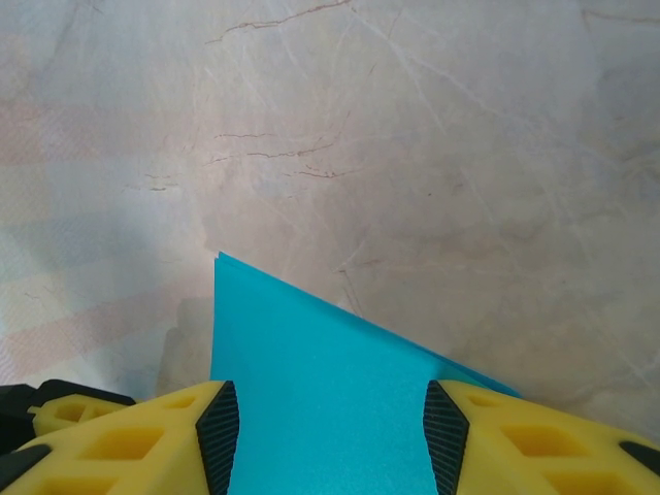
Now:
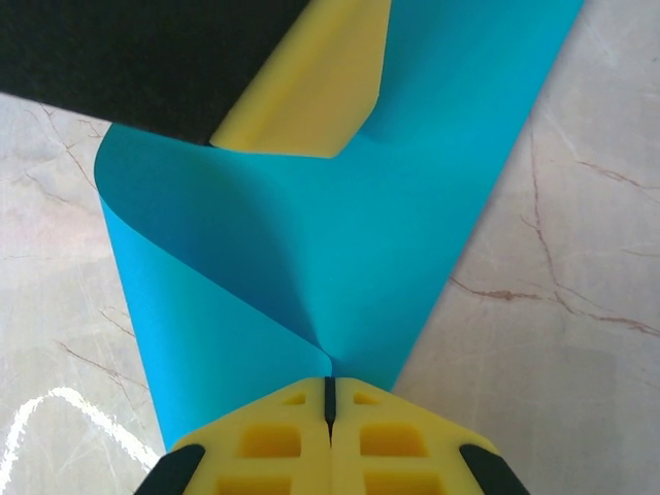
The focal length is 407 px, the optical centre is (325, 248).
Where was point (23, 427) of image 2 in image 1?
out of view
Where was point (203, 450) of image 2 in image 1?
on the gripper
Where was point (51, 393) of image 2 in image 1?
out of view
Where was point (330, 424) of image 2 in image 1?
on the gripper
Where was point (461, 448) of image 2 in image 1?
on the gripper
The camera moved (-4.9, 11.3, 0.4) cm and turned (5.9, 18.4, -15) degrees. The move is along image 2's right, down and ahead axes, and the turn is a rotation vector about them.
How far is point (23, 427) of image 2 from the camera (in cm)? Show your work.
In image 1: out of view, so can't triangulate
Depth by eye: about 14.1 cm
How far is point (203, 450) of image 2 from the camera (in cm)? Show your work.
In image 1: it moves with the camera, so can't triangulate
Depth by eye: about 6.2 cm
